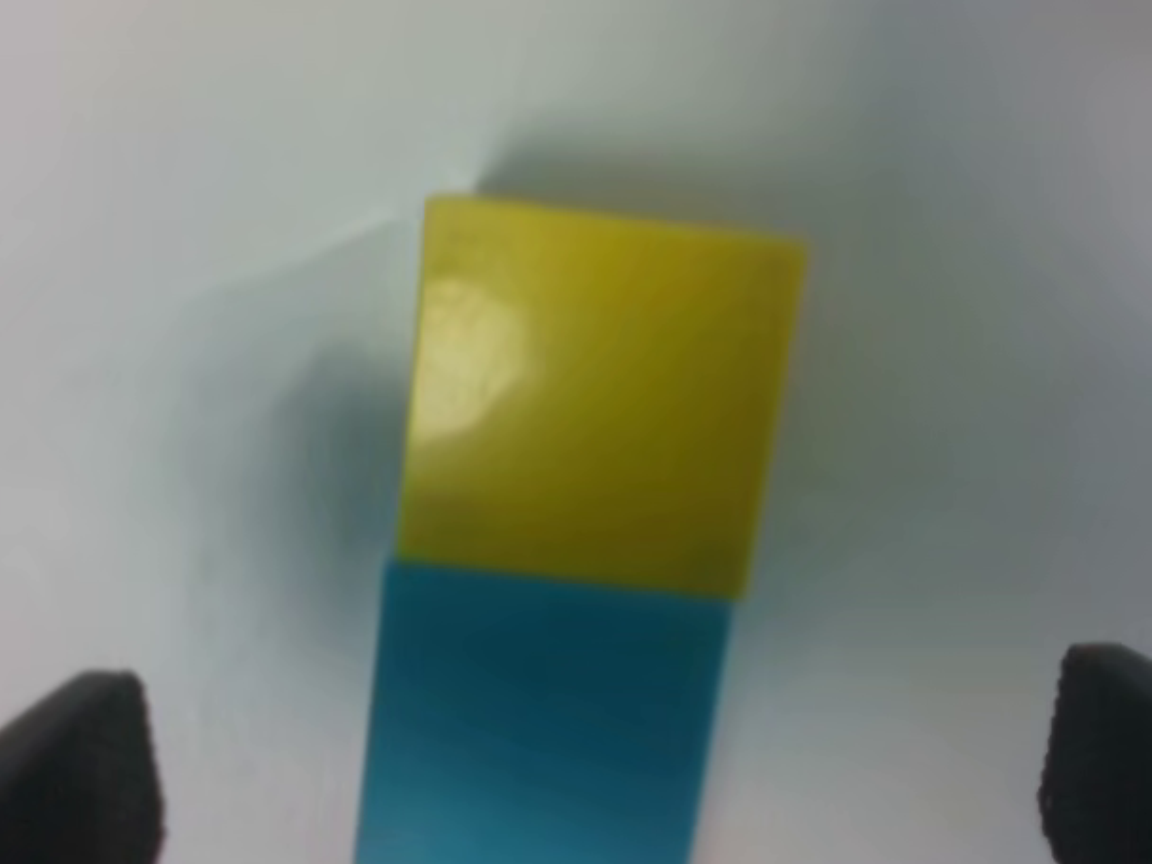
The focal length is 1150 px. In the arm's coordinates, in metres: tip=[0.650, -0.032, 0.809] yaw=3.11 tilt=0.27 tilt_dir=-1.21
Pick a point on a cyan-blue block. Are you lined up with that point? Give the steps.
Cyan-blue block: at (542, 707)
Spot straight below the gripper: (576, 694)
Offset right in the image ≈ -0.004 m
Offset up in the image ≈ -0.002 m
Image right, in the arm's axes = (cos(yaw), sin(yaw)) = (cos(3.11), sin(3.11)) = (-1.000, 0.032)
Image up, in the arm's axes = (-sin(yaw), cos(yaw)) = (-0.032, -1.000)
Move = offset right × image right + offset up × image up = -0.004 × (-1.000, 0.032) + (-0.002) × (-0.032, -1.000) = (0.004, 0.002) m
Target = tip + move = (0.650, -0.032) + (0.004, 0.002) = (0.654, -0.030) m
Length of the move = √(0.004² + 0.002²) = 0.004 m
Lined up (within 0.02 m)? 0.004 < 0.02, so yes
